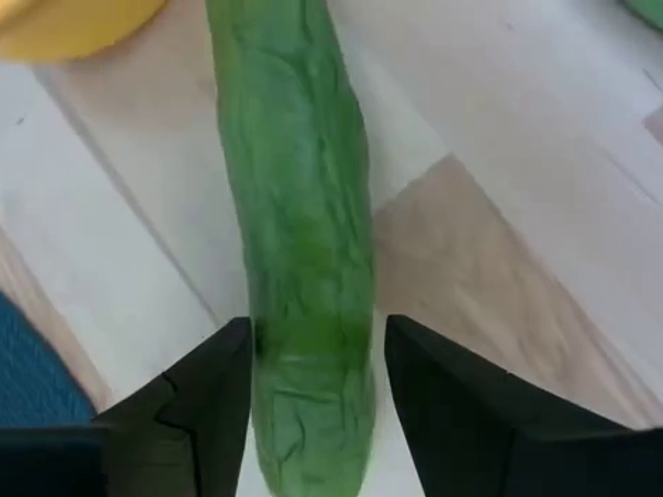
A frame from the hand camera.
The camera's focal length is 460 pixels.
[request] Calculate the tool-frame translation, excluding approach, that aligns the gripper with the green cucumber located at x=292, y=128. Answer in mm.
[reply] 6mm left, 47mm up
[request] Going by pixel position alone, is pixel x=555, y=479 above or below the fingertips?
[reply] below
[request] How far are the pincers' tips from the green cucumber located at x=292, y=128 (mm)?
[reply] approx 50mm
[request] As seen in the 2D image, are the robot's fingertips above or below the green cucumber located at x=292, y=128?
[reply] below
